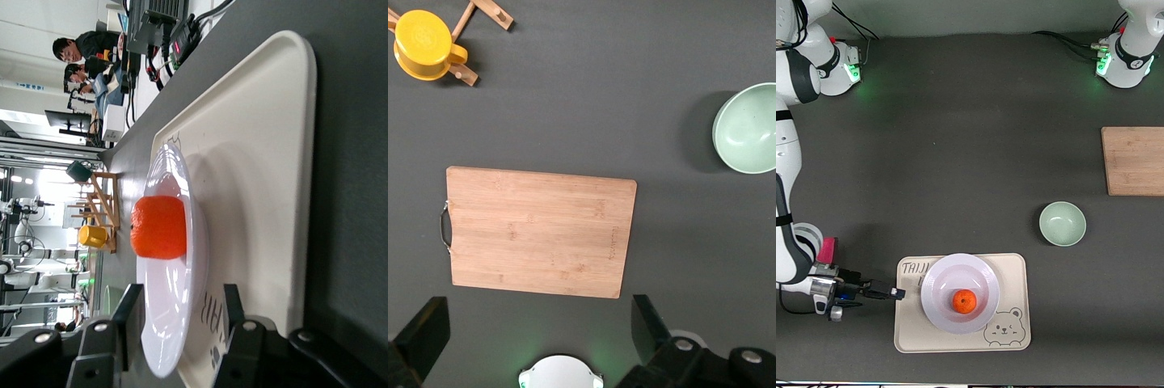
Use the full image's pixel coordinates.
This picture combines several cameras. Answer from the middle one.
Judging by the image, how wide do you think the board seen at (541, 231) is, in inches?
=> I'd put it at 12.9 in.
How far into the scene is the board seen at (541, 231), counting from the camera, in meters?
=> About 0.573 m from the camera.
